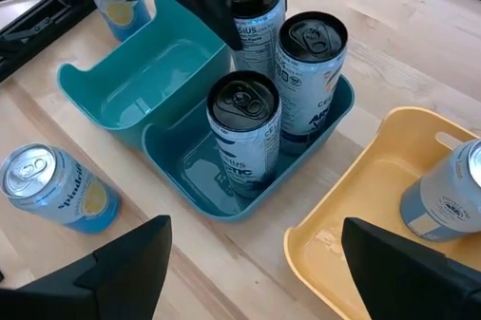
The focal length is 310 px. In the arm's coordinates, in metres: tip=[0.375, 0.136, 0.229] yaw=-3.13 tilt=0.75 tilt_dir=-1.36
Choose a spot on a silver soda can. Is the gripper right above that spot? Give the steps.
Silver soda can: pixel (471, 195)
Going straight down, the gripper lands at: (279, 271)
Error right in the image ≈ 0.146 m
Error up in the image ≈ 0.044 m
Image right, in the arm's axes = (cos(yaw), sin(yaw)) = (cos(-3.13), sin(-3.13)) = (-1.000, -0.012)
Image up, in the arm's axes = (-sin(yaw), cos(yaw)) = (0.012, -1.000)
Move = error right · image right + error up · image up = 0.146 · (-1.000, -0.012) + 0.044 · (0.012, -1.000) = (-0.145, -0.046) m
Target = tip + move = (0.375, 0.136) + (-0.145, -0.046) = (0.230, 0.090) m
Distance to move = √((-0.145)² + (-0.046)²) = 0.152 m
Lined up (within 0.02 m)? 0.152 ≥ 0.02, so no
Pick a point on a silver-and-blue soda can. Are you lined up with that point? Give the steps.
Silver-and-blue soda can: pixel (51, 188)
Going straight down, the gripper lands at: (279, 271)
Error right in the image ≈ -0.188 m
Error up in the image ≈ 0.062 m
Image right, in the arm's axes = (cos(yaw), sin(yaw)) = (cos(-3.13), sin(-3.13)) = (-1.000, -0.012)
Image up, in the arm's axes = (-sin(yaw), cos(yaw)) = (0.012, -1.000)
Move = error right · image right + error up · image up = -0.188 · (-1.000, -0.012) + 0.062 · (0.012, -1.000) = (0.189, -0.060) m
Target = tip + move = (0.375, 0.136) + (0.189, -0.060) = (0.564, 0.076) m
Distance to move = √(0.189² + (-0.060)²) = 0.198 m
Lined up (within 0.02 m)? 0.198 ≥ 0.02, so no
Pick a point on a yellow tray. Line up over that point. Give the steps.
Yellow tray: pixel (406, 148)
Going straight down, the gripper lands at: (279, 271)
Error right in the image ≈ 0.147 m
Error up in the image ≈ 0.127 m
Image right, in the arm's axes = (cos(yaw), sin(yaw)) = (cos(-3.13), sin(-3.13)) = (-1.000, -0.012)
Image up, in the arm's axes = (-sin(yaw), cos(yaw)) = (0.012, -1.000)
Move = error right · image right + error up · image up = 0.147 · (-1.000, -0.012) + 0.127 · (0.012, -1.000) = (-0.145, -0.129) m
Target = tip + move = (0.375, 0.136) + (-0.145, -0.129) = (0.230, 0.007) m
Distance to move = √((-0.145)² + (-0.129)²) = 0.194 m
Lined up before the move (within 0.02 m)? 0.194 ≥ 0.02, so no
